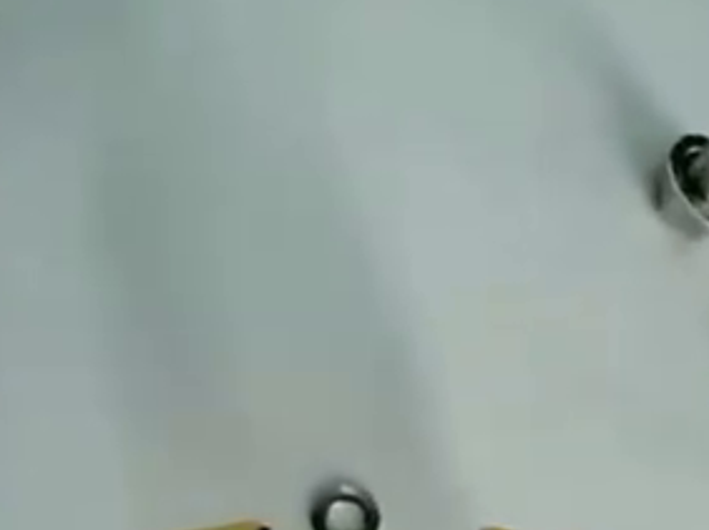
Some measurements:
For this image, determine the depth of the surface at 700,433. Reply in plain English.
It's 13.8 centimeters away.
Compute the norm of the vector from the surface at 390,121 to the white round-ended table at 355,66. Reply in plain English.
I'd say 2.9 centimeters.
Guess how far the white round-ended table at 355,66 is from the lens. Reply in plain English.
Looks like 18.9 centimeters.
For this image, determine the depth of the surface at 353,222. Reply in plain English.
The depth is 16.6 centimeters.
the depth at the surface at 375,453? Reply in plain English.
Somewhere near 14.1 centimeters.
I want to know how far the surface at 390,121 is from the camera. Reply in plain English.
Close to 17.9 centimeters.
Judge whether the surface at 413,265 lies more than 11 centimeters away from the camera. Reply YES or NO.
YES.
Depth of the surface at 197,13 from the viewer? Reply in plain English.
Close to 20.4 centimeters.
